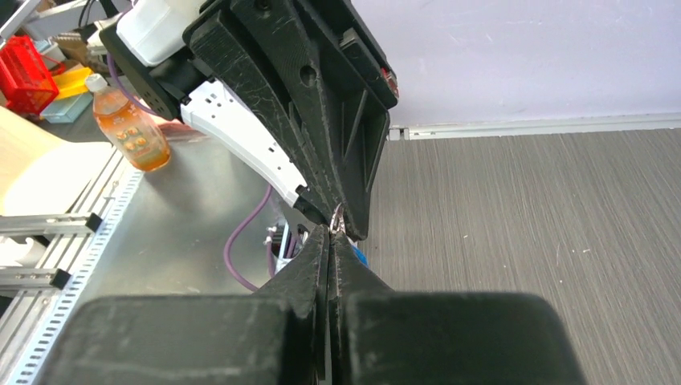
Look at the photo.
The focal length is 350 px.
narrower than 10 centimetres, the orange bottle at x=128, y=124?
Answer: Yes
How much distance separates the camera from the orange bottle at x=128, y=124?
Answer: 64.1 centimetres
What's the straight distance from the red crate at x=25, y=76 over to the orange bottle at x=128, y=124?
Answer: 241.3 centimetres
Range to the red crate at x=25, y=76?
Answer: 226.3 centimetres
